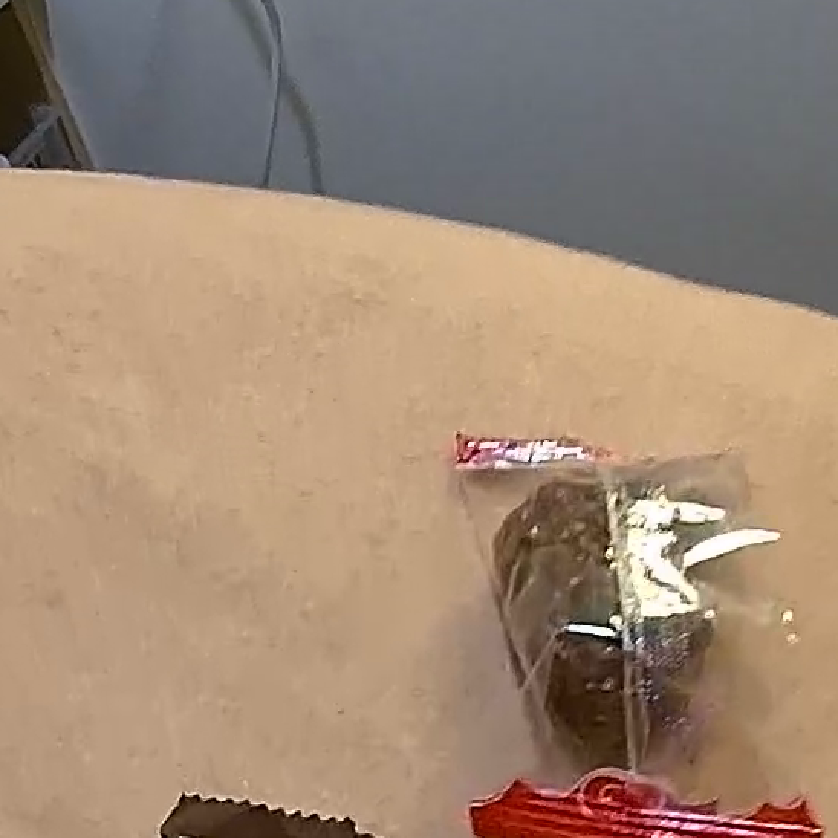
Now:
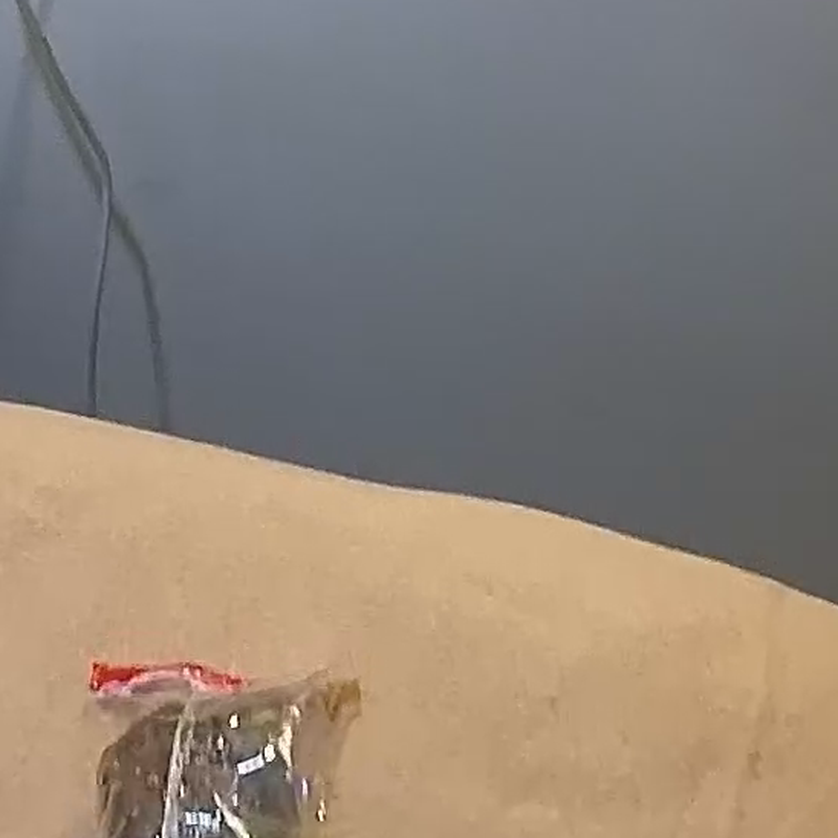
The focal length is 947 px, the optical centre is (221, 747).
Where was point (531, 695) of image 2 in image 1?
out of view
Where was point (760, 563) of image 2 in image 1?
out of view
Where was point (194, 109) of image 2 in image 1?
out of view
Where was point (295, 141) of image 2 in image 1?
out of view
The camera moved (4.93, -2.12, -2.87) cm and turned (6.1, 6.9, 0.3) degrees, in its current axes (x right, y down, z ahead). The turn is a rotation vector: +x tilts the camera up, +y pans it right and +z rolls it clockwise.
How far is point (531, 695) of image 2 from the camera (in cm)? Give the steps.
Same point in image 1: out of view, so can't triangulate
Depth by eye ~ 19.2 cm
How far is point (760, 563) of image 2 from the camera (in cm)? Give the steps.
Same point in image 1: out of view, so can't triangulate
Depth by eye ~ 66.4 cm
